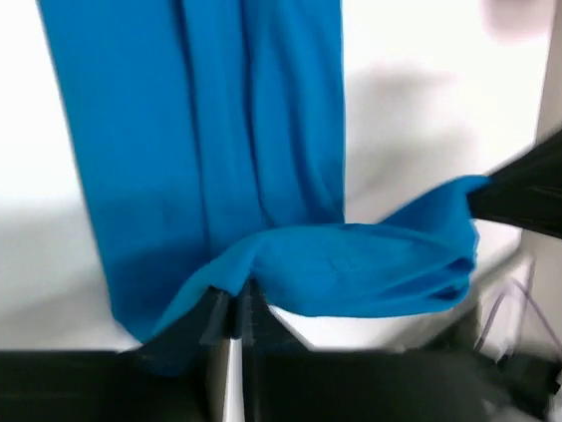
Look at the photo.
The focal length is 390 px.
The off-center distance of the blue cloth located at (205, 104) from the gripper centerline is 0.9 inches to the left.
The blue cloth located at (205, 104) sits 9.4 inches from the camera.
